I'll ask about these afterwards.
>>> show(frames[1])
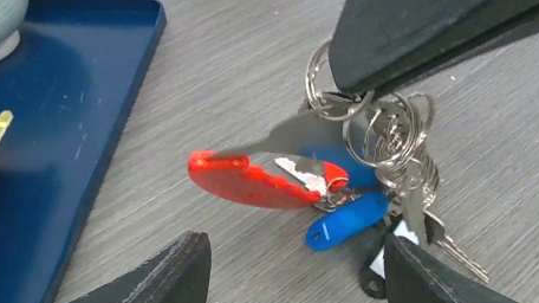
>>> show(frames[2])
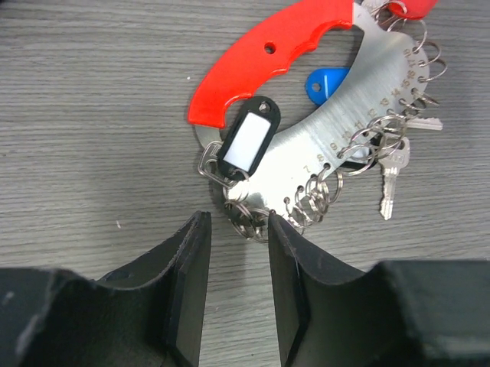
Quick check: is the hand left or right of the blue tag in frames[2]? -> left
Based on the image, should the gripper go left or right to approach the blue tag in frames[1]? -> right
